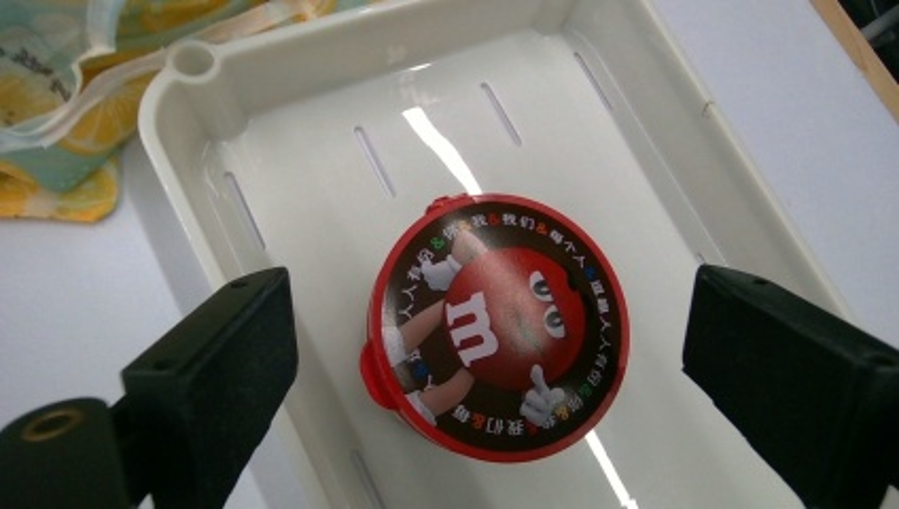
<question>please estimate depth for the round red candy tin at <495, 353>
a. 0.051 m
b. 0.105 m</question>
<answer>b. 0.105 m</answer>
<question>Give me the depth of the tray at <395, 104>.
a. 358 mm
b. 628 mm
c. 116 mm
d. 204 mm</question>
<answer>d. 204 mm</answer>
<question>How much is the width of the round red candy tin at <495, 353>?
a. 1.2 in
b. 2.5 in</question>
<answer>b. 2.5 in</answer>
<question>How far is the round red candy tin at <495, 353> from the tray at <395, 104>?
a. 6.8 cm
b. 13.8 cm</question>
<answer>b. 13.8 cm</answer>
